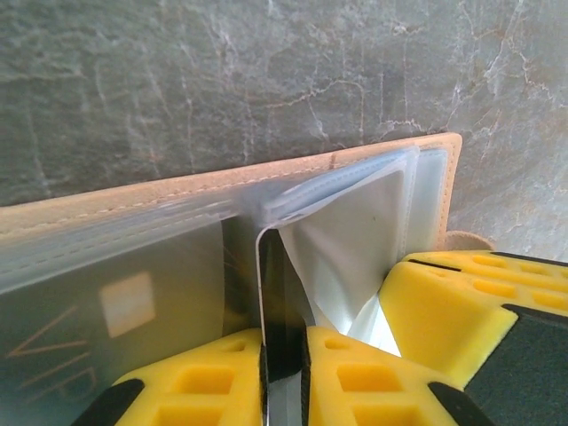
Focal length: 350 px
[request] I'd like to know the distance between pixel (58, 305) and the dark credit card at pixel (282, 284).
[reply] About 4.6 cm.
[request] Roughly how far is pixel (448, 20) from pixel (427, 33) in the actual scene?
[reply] About 0.9 cm.
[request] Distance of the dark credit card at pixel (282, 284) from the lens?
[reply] About 8.5 cm.
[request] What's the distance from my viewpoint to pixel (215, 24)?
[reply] About 6.1 cm.
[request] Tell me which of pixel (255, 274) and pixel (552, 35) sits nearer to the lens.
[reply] Pixel (255, 274).
